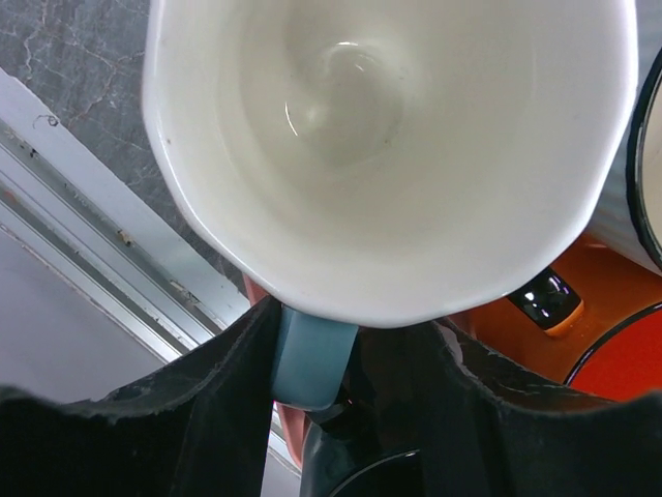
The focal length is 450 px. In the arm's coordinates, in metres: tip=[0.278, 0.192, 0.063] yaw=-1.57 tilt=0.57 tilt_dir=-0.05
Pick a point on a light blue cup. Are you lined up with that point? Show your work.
Light blue cup: at (314, 341)
Spot straight below the gripper: (342, 305)
Offset right in the picture ≈ -0.008 m
Offset up in the picture ≈ 0.006 m, after correcting for the viewing angle (in raw pixels, the point is below the landing spot)
Picture right, in the arm's axes = (cos(yaw), sin(yaw)) = (cos(-1.57), sin(-1.57)) = (0.001, -1.000)
Picture up, in the arm's axes = (-sin(yaw), cos(yaw)) = (1.000, 0.001)
Move = offset right × picture right + offset up × picture up = -0.008 × (0.001, -1.000) + 0.006 × (1.000, 0.001) = (0.006, 0.008) m
Target = tip + move = (0.278, 0.192) + (0.006, 0.008) = (0.284, 0.200) m
Length of the move = √(0.006² + 0.008²) = 0.010 m
Lined up (within 0.02 m)? 0.010 < 0.02, so yes
